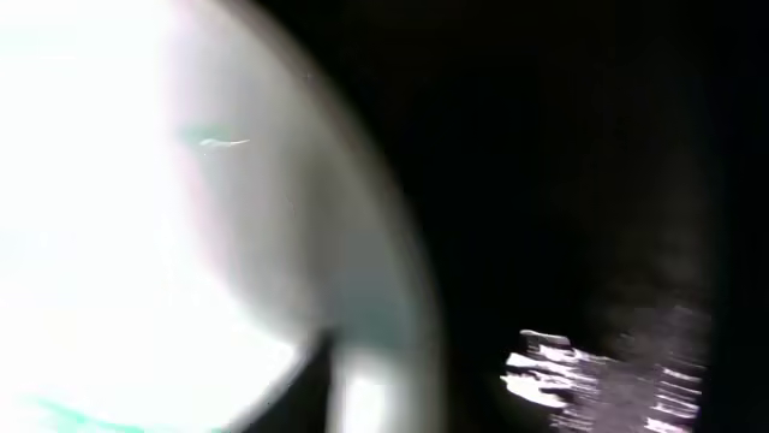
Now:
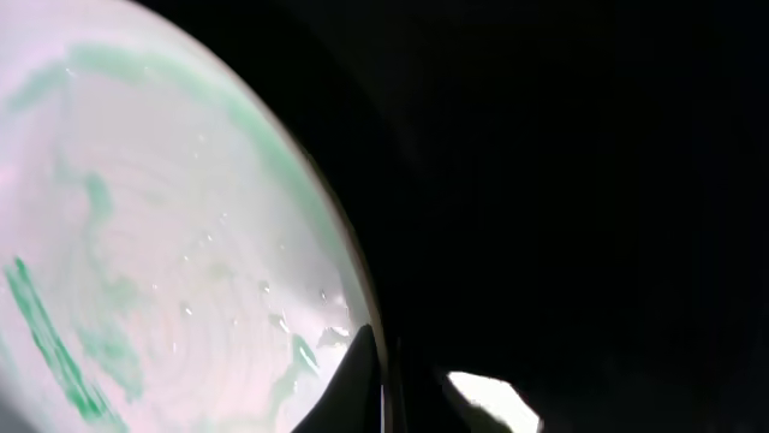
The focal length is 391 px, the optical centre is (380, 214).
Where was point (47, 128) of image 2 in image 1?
out of view
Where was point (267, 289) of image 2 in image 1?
[181, 236]
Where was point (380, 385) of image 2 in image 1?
on the gripper
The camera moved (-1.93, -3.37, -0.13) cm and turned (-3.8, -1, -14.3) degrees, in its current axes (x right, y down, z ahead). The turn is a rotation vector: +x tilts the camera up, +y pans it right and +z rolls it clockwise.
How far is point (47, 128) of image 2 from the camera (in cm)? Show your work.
Same point in image 1: out of view, so can't triangulate
Depth by eye ≈ 11.4 cm
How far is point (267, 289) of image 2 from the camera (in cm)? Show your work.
Same point in image 1: (181, 236)
Lens distortion: small
With the camera's turn undone = (181, 236) rotated by (3.8, 1, 14.3) degrees = (193, 162)
Disparity in y = 162 - 289 = -127 px
Pixels from centre = 162 - 214 = -52 px
Depth = (focal length × move down - pixels from centre × move ahead) / disparity = (391 × (-3.37) - (-52) × (-0.13)) / (-127) = (-1317.67 - 6.76) / (-127) = -1324.43 / (-127) = 10.4 cm
